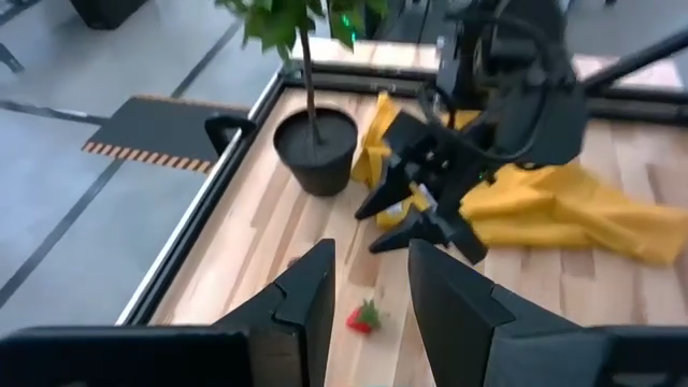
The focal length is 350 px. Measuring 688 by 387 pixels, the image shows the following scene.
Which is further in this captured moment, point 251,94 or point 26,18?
point 26,18

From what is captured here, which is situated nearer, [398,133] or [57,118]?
[398,133]

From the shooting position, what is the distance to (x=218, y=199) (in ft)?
1.837

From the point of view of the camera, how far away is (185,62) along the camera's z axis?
2.425m

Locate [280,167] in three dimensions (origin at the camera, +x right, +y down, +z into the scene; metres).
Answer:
(-0.113, -0.050, 0.595)

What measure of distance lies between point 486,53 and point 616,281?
336 mm

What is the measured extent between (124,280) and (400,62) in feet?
4.603

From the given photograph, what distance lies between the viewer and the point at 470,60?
1.859 feet

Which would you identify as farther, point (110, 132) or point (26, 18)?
point (26, 18)

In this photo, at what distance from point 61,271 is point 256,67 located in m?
1.569

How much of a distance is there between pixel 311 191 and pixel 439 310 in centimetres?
46.5

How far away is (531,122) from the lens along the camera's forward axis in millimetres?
256

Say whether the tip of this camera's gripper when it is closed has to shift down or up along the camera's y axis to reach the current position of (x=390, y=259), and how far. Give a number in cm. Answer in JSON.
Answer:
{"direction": "down", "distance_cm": 6.7}

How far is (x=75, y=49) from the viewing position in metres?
2.685

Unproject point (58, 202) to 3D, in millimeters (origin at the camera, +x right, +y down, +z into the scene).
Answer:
(-1452, 30, 1739)

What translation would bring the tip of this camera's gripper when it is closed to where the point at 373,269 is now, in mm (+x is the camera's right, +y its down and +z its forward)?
(27, 78, 358)

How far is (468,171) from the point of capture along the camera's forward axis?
316 mm

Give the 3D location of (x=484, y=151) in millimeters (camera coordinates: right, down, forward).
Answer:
(120, -40, 301)

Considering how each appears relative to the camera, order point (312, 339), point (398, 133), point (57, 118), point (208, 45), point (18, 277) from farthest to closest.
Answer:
point (208, 45) > point (57, 118) > point (18, 277) > point (398, 133) > point (312, 339)

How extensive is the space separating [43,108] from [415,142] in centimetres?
287.6

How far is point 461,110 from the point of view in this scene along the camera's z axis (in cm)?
61.6

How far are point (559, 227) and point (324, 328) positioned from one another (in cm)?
47.4

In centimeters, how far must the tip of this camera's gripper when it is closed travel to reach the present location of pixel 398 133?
23.1

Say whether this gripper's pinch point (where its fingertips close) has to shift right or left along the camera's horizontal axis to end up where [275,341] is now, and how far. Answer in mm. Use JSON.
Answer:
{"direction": "left", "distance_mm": 19}

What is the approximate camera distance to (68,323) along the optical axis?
1.347m

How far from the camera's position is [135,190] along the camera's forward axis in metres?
1.727

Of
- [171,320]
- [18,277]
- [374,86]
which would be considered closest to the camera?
[171,320]
